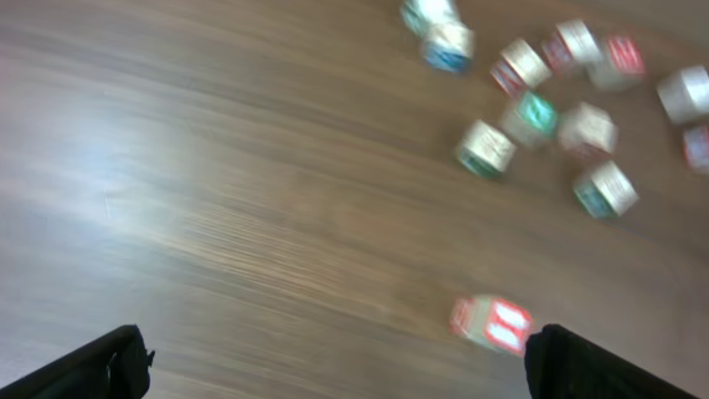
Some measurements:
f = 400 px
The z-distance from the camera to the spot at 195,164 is 33.9 cm.
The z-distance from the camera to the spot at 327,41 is 38.8 cm.
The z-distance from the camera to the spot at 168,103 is 34.8 cm.
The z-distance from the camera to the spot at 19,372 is 28.2 cm.
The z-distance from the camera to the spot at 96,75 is 34.4 cm.
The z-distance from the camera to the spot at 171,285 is 31.3 cm.
